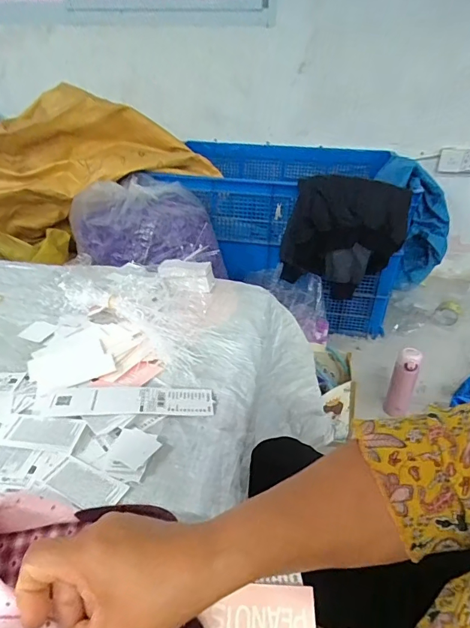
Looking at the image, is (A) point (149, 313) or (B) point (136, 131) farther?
(B) point (136, 131)

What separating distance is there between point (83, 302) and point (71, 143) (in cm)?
89.4

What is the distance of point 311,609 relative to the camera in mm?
307

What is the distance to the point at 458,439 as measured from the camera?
11.34 inches

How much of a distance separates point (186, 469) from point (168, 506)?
4.1cm

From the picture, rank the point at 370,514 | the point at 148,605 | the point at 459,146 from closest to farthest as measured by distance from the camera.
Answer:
the point at 148,605 → the point at 370,514 → the point at 459,146

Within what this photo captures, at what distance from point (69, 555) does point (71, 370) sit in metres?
0.307

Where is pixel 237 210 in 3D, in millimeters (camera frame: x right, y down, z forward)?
(9, -336, 1327)

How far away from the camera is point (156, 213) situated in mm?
1153

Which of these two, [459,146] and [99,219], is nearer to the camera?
[99,219]

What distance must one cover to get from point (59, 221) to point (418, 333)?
4.285 ft

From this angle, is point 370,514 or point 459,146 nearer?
point 370,514

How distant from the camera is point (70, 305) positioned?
644 millimetres

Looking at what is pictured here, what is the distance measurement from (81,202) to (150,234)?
0.706 ft

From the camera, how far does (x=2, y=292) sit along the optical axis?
69.9 cm

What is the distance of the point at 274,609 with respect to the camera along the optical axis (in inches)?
12.02

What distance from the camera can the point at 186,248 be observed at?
3.836ft

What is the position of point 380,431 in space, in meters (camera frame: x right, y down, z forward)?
(0.110, 0.089, 0.308)

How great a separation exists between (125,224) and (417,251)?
1075 millimetres

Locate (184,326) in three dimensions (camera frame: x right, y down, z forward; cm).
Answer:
(-7.2, 1.9, 59.0)

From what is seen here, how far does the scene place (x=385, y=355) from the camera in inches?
56.43

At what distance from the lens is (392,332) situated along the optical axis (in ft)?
4.943

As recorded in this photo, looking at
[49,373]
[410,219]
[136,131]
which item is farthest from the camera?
[410,219]
